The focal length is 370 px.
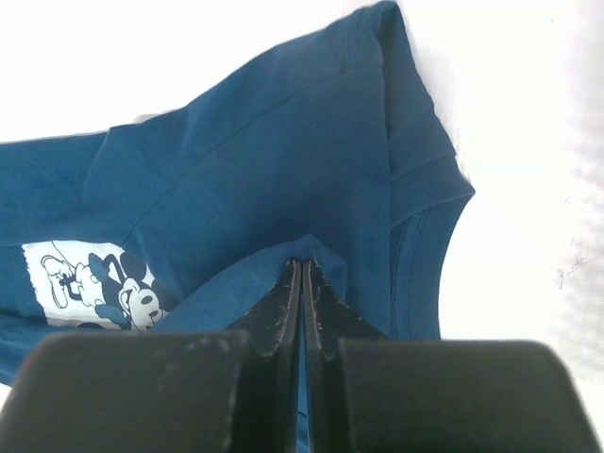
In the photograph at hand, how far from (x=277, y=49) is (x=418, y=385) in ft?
0.712

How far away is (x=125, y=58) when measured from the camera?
235 mm

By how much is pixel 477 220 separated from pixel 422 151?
0.160 feet

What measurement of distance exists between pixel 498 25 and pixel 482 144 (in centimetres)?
5.4

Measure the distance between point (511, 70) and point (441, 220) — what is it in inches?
3.25

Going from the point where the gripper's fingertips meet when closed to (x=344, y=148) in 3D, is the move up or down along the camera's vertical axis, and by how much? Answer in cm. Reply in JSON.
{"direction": "up", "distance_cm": 6.7}

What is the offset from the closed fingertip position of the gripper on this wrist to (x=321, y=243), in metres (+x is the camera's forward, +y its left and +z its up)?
(0.085, -0.013, 0.011)

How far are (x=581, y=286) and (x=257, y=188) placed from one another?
0.626 feet

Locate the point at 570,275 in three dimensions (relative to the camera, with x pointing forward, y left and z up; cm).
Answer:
(18.9, -13.9, -2.2)

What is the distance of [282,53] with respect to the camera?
0.208 m

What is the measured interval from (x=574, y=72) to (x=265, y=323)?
18.0 centimetres

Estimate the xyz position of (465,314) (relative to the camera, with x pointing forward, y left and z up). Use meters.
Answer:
(0.216, -0.095, -0.049)

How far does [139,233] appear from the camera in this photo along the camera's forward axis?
10.95 inches

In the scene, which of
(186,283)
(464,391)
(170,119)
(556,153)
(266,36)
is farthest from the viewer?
(186,283)

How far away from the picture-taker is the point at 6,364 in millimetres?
354

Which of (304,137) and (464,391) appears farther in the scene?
(304,137)

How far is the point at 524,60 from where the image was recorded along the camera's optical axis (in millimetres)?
170

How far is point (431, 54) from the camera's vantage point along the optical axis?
0.597 feet

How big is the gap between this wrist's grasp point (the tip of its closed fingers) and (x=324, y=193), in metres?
0.091

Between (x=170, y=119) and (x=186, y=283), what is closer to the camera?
(x=170, y=119)

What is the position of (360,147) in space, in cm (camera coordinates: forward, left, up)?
(21.4, -3.3, 4.9)

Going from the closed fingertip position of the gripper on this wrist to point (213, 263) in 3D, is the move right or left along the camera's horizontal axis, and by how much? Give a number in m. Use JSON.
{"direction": "left", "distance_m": 0.065}

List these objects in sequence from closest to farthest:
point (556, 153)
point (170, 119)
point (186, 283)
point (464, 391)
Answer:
point (464, 391)
point (556, 153)
point (170, 119)
point (186, 283)

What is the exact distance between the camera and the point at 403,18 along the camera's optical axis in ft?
0.610

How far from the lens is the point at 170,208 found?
0.263 metres

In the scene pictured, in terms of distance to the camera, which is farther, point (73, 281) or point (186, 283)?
point (73, 281)

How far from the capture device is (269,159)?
0.232 meters
